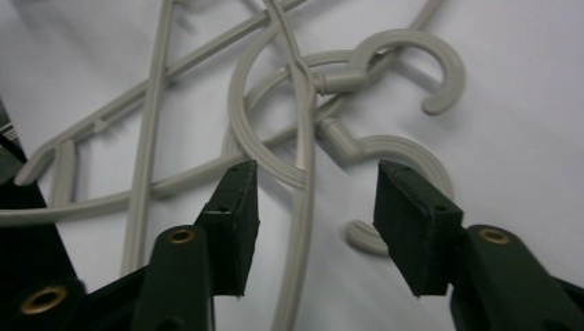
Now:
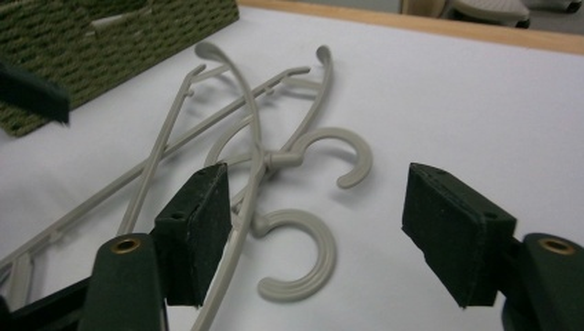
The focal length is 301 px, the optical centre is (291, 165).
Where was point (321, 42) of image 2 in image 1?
out of view
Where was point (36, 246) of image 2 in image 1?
[80, 133]
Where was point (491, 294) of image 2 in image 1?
on the gripper
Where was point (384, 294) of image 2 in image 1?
hidden
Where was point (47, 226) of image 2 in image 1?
[90, 112]
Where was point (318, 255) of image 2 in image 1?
hidden
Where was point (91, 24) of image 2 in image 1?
out of view
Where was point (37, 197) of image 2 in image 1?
[77, 75]
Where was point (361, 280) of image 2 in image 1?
hidden
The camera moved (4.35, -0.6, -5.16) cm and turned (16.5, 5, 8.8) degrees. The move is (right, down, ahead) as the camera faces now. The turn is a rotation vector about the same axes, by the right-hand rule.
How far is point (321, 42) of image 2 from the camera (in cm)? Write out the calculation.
Match in image 1: out of view, so can't triangulate
Depth by eye ≈ 41.4 cm
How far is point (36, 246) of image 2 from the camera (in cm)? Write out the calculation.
Match in image 1: (80, 133)
Lens distortion: small
With the camera's turn undone = (80, 133) rotated by (-16.5, -5, -8.8) degrees = (36, 259)
Disparity in y = 259 − 246 = 13 px
Pixels from centre = 259 − 165 = 94 px
Depth = (focal length × move down − pixels from centre × move ahead) / disparity = (301 × (-0.6) − 94 × (-5.16)) / 13 = (-180.6 − (-485.04)) / 13 = 304.44 / 13 = 23.4 cm
